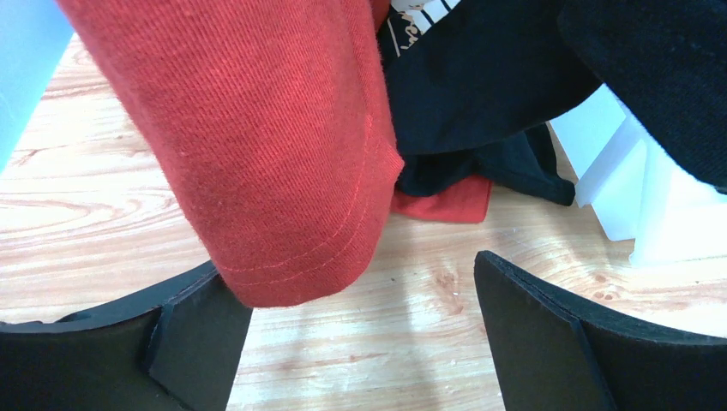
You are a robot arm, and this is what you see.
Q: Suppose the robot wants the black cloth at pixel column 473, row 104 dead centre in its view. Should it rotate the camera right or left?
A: right
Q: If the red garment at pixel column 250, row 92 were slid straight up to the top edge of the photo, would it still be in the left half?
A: yes
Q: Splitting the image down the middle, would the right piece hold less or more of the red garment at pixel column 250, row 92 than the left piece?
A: less
